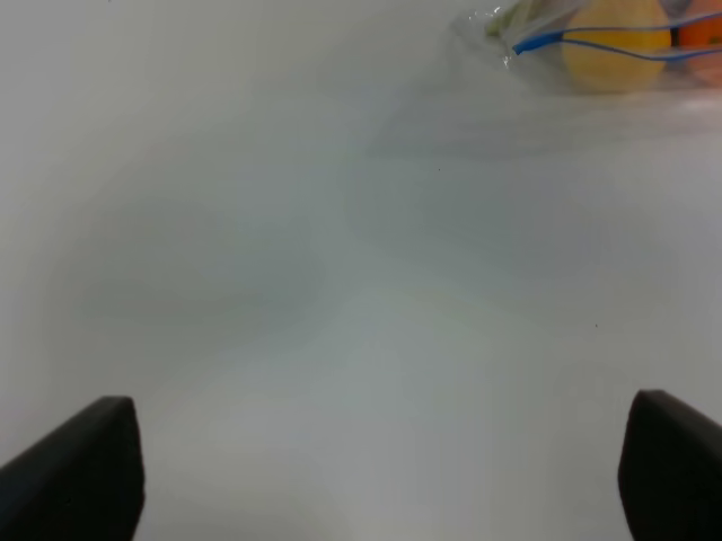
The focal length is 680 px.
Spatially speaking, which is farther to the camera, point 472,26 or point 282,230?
point 472,26

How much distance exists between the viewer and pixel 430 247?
0.457 metres

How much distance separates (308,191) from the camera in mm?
498

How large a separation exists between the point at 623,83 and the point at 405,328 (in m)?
0.286

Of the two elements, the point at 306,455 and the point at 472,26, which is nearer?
the point at 306,455

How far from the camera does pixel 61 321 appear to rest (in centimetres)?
43.7

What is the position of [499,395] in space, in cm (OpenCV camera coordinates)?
(7.8, 7.2, 38.5)

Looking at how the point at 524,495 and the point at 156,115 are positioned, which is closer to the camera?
the point at 524,495

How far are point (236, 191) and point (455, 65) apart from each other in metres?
0.219

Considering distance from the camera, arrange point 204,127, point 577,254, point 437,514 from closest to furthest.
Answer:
point 437,514 → point 577,254 → point 204,127

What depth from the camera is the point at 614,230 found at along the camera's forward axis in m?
0.456

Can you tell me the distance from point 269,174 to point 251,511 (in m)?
0.251

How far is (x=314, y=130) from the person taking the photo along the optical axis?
1.770 feet

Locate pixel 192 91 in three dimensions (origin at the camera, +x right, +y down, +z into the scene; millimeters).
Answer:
(-141, -147, 581)

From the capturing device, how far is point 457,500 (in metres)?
0.349

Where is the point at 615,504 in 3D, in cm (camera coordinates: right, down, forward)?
(12.6, 11.8, 34.3)

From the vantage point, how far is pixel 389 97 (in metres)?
0.560

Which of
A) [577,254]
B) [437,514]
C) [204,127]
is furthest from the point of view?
[204,127]

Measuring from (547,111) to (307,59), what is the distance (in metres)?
0.210

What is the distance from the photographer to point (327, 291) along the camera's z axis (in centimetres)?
43.8

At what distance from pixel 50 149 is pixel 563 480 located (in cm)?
44.4

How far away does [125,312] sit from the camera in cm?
43.8

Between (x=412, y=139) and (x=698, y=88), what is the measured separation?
0.227 m
